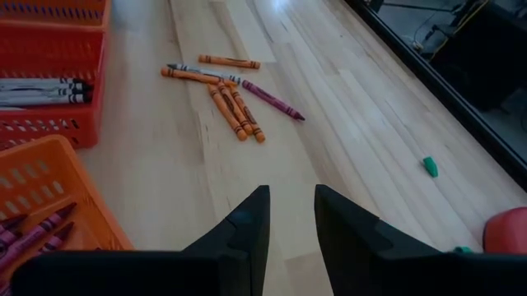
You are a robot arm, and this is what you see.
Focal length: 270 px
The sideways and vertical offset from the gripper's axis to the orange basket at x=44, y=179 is 17.0 cm to the left and 3.2 cm down.
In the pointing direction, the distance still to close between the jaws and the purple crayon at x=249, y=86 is 24.8 cm.
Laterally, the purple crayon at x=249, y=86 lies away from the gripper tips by 3.1 cm to the left.
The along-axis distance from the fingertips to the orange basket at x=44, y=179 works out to 7.5 cm.
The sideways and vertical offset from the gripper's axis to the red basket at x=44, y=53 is 22.7 cm to the left and 5.3 cm up.
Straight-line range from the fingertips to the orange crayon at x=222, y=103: 22.0 cm.
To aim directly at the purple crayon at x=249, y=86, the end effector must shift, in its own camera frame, up.
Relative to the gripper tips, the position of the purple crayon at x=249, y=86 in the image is higher.
